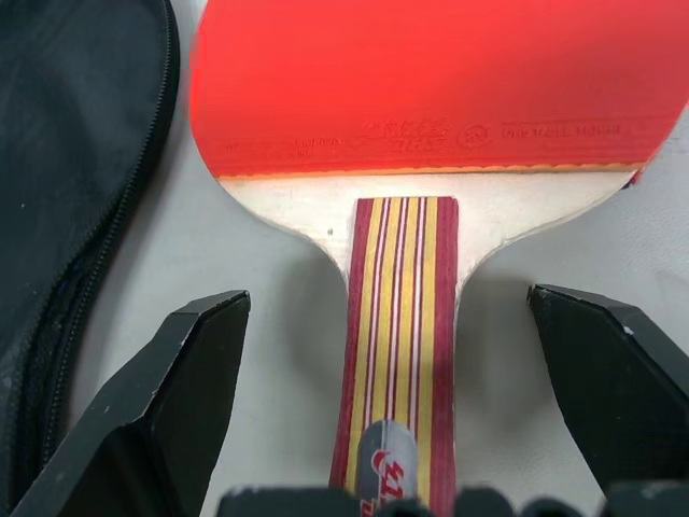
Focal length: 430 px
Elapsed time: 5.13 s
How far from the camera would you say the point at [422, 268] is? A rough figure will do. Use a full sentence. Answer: The distance between the lens and the point at [422, 268] is 10cm.
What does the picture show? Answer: A table tennis paddle lies on a pale surface between two black gripper fingers, with a black zippered case at the left.
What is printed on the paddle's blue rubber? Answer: The rubber is red, with embossed lettering.
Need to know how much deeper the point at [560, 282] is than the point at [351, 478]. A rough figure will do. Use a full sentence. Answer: The depth gap between the point at [351, 478] and the farther point at [560, 282] is 2cm.
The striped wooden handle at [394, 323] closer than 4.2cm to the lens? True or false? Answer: false
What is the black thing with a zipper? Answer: It looks like a soft zippered case or bag.
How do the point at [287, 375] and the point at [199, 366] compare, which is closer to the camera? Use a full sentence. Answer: Of the point at [287, 375] and the point at [199, 366], the shallower in depth is the point at [199, 366].
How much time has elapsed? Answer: 5.13 seconds have elapsed.
